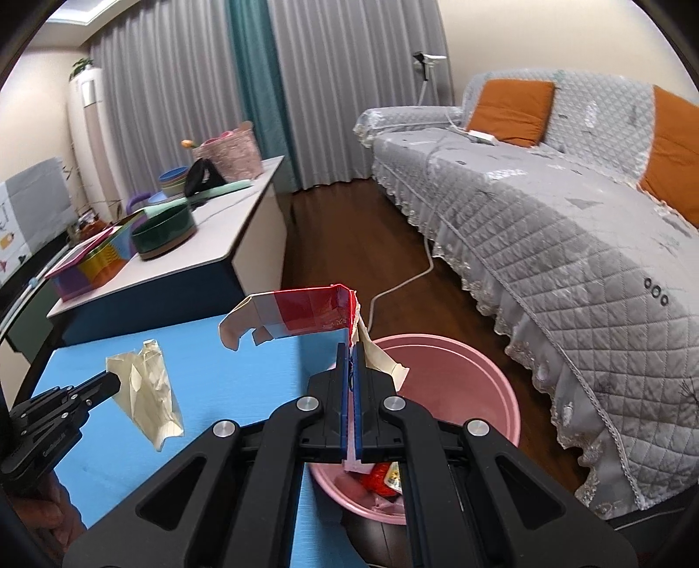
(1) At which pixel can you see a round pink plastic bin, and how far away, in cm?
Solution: 459,375, 34.6cm
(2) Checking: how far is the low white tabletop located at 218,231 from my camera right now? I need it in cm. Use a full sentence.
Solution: Measured from the camera, the low white tabletop located at 218,231 is 45.2cm away.
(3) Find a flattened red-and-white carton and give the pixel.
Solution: 305,315
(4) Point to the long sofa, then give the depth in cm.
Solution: 568,227, 32.1cm
